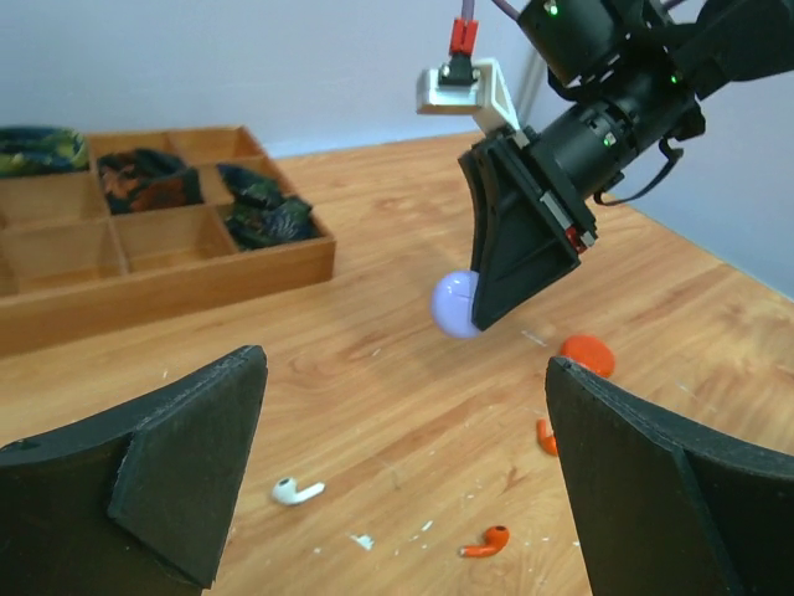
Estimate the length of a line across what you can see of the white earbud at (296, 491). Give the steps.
Actual span: about 3.2 cm
Edges: (272, 491), (321, 491)
Span in the image = 321 - 272 = 49 px
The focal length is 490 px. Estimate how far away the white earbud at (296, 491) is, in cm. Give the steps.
Distance from the camera = focal length * actual span / span in the image = 490 * 3.2 / 49 = 32.0 cm
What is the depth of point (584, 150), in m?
0.311
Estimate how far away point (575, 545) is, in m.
0.316
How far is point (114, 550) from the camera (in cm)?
7.5
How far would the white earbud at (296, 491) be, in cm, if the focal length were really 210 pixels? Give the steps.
Distance from the camera = focal length * actual span / span in the image = 210 * 3.2 / 49 = 13.7 cm
